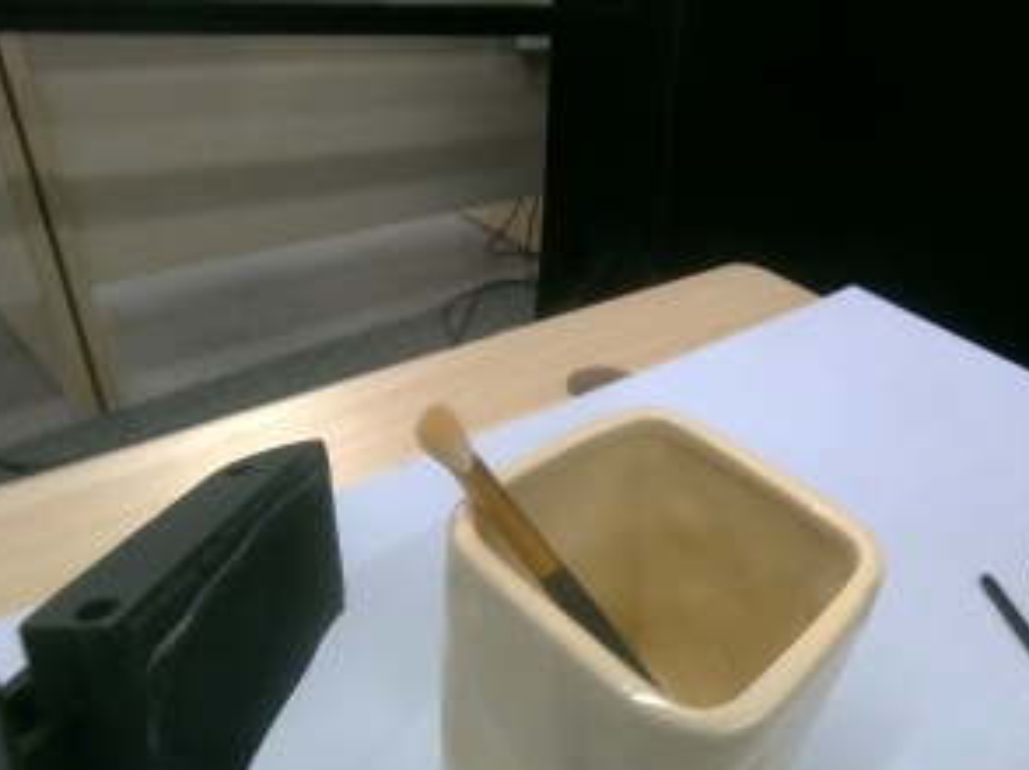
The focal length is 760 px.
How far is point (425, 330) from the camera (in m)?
1.794
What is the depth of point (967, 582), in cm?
33.8
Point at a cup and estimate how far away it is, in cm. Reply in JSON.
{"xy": [726, 565], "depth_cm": 22.0}
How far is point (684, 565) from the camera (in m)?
0.231
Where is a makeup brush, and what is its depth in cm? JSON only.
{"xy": [442, 432], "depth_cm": 15.8}
